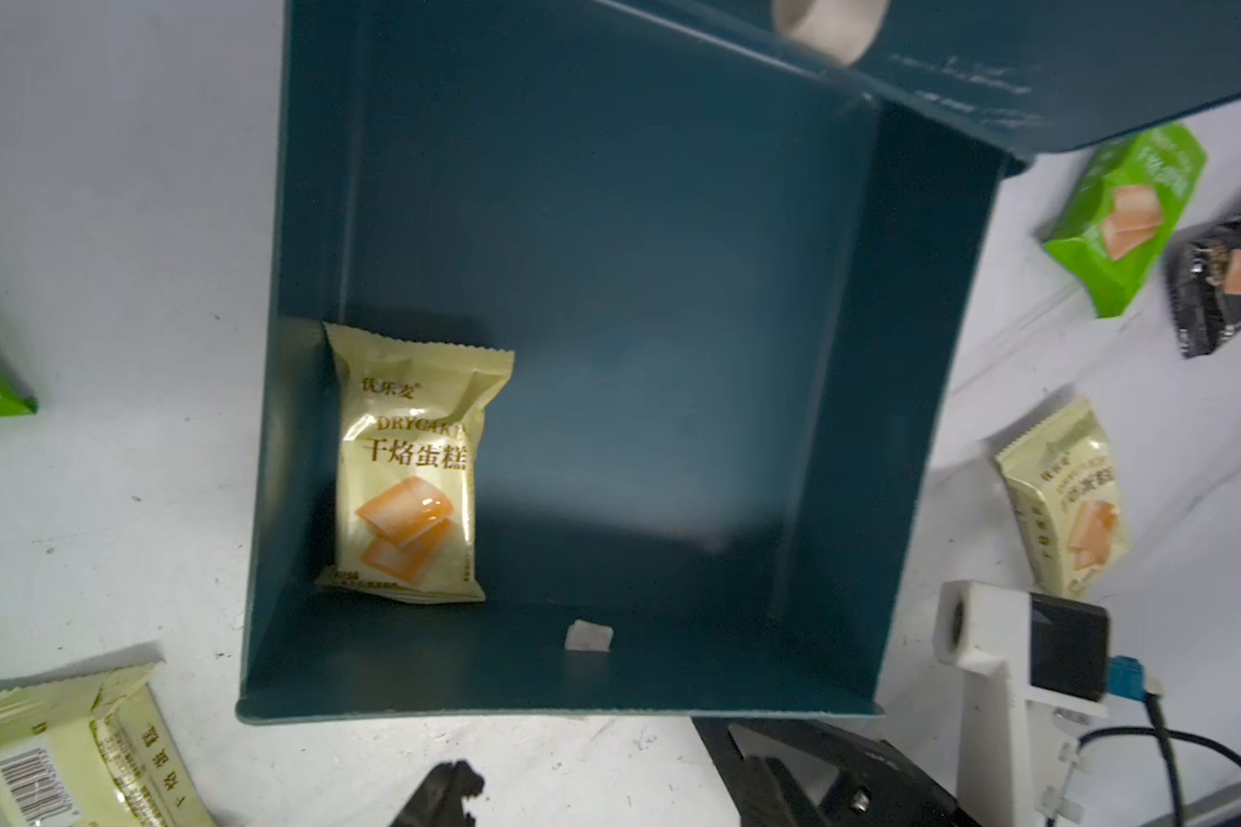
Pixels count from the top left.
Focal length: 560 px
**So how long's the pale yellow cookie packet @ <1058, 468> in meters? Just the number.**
0.080

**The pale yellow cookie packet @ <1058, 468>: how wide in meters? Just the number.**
0.048

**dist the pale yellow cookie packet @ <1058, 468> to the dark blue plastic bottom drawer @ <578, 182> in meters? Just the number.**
0.240

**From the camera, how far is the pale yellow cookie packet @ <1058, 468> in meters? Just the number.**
0.251

